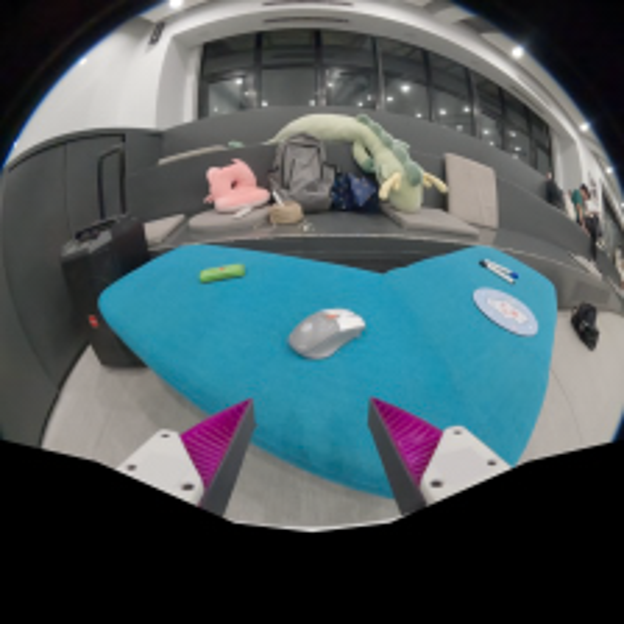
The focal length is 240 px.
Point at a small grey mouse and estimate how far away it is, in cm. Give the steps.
Location: (321, 335)
Opposite edges: (314, 316), (335, 346)
Span in the image = √((335 − 314)² + (346 − 316)²) = 37 px
Real span ≈ 5.3 cm
Distance = focal length × real span ÷ span in the image = 240 × 5.3 ÷ 37 = 34.4 cm
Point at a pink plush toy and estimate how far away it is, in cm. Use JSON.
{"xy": [232, 188], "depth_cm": 116.0}
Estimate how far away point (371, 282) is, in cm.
54.1
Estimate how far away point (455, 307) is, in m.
0.451
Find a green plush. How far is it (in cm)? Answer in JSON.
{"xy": [402, 179], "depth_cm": 98.5}
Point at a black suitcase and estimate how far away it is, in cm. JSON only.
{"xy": [118, 252], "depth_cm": 59.3}
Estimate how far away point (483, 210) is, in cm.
124.6
